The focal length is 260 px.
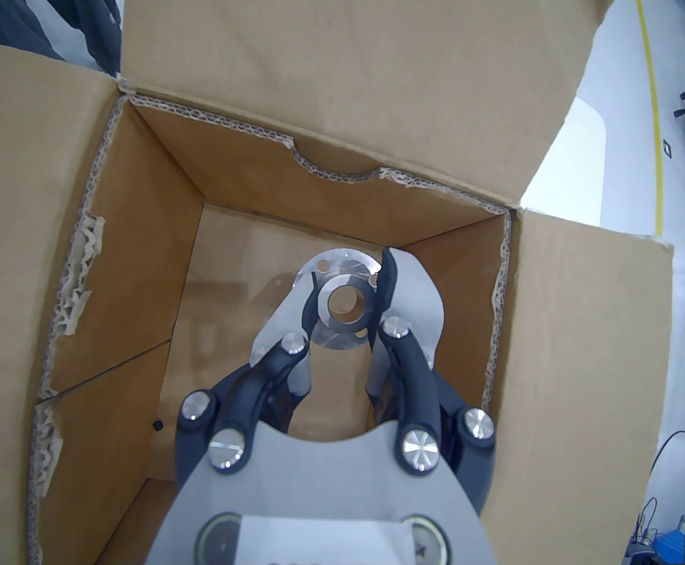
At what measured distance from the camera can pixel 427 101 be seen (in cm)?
13.2

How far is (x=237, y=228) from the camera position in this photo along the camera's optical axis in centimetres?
27.0

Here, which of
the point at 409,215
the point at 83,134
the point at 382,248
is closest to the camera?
the point at 83,134

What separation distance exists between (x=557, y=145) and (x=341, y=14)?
0.444 meters

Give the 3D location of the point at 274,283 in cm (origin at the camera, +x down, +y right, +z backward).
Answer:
(1.0, -5.9, -27.6)

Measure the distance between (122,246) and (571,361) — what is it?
0.284m

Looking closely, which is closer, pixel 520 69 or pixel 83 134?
pixel 83 134

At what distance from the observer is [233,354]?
0.268m

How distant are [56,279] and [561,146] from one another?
1.945 feet

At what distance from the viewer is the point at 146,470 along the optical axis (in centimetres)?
25.0

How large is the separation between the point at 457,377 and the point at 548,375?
0.181 ft

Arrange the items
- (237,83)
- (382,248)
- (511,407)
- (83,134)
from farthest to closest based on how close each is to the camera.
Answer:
1. (382,248)
2. (511,407)
3. (237,83)
4. (83,134)

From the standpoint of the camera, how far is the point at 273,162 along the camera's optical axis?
15.8 centimetres

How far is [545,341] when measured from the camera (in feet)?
0.498

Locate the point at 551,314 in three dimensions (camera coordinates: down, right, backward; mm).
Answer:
(25, 142, -153)

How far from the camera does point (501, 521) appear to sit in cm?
14.2

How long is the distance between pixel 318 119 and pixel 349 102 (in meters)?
0.018

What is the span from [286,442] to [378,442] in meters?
0.022

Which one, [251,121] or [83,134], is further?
[251,121]

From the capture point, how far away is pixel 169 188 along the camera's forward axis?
0.183 meters

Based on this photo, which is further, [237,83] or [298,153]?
[298,153]

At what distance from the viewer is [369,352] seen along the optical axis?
0.294 m

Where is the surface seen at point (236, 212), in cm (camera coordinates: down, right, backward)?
(-6.6, -9.7, -26.9)
